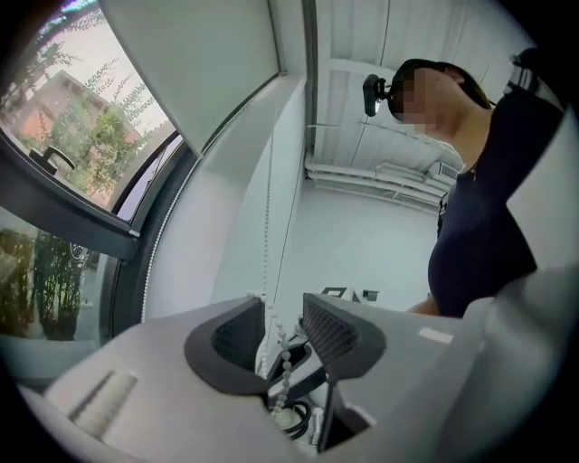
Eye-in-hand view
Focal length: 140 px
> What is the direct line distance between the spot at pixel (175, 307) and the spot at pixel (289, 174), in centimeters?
85.1
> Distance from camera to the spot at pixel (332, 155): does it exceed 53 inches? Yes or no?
yes
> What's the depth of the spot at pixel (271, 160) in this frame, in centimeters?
46.2
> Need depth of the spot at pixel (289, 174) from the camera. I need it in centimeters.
83.9
